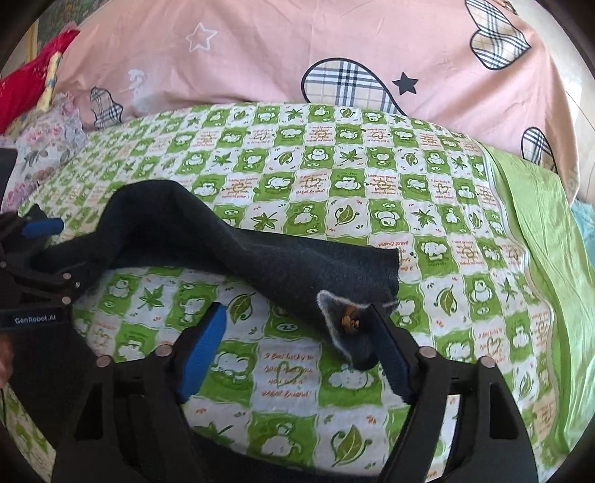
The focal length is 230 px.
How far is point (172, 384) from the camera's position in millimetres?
60

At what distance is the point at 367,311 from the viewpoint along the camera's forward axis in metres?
0.104

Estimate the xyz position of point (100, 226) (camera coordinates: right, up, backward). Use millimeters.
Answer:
(-159, 16, -137)

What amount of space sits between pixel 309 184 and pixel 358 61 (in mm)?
248

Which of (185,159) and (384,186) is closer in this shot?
(384,186)

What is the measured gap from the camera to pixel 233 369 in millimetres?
128

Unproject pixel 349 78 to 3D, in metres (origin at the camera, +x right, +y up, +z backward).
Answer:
(0.089, 0.273, -0.295)

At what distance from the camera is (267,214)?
0.734 feet

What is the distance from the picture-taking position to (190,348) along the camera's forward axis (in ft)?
0.252

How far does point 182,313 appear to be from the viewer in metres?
0.157

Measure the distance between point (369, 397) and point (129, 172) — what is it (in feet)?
1.255

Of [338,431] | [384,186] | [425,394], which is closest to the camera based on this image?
[425,394]

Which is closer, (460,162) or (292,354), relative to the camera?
(292,354)

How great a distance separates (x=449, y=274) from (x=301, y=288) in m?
0.137

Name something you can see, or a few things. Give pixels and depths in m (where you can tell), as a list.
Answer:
- plain green sheet (528, 223)
- turned-up hem (346, 327): 0.105 m
- pink quilt (260, 56): 0.274 m

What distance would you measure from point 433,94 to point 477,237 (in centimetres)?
27.5

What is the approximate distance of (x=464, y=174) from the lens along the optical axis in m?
0.236

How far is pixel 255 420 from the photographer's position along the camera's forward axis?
104 millimetres
